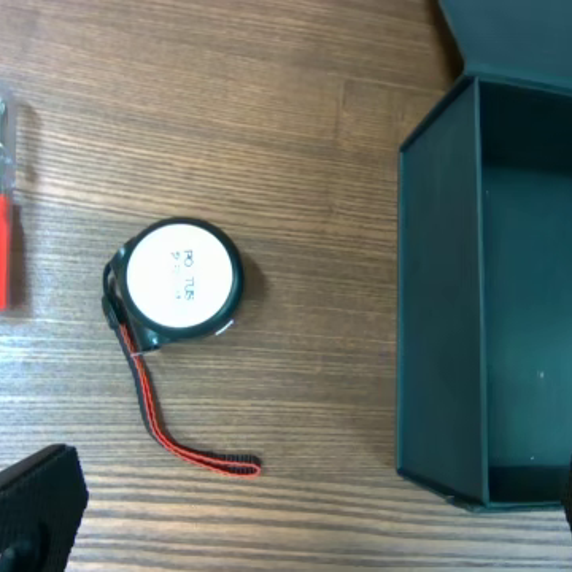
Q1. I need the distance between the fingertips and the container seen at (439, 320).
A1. Approx. 0.150 m.

